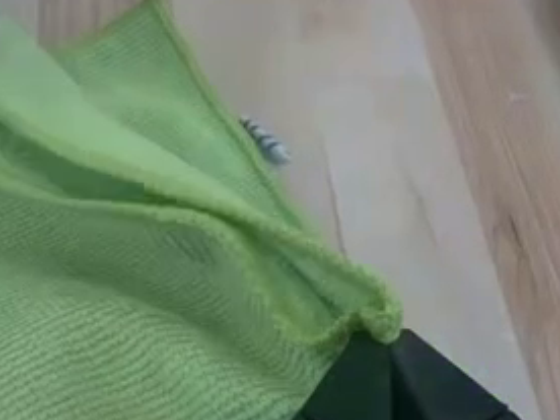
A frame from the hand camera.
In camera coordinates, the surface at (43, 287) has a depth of 15.9 centimeters.
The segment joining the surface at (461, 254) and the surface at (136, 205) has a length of 9.9 centimeters.
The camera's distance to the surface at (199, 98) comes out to 21.5 centimeters.
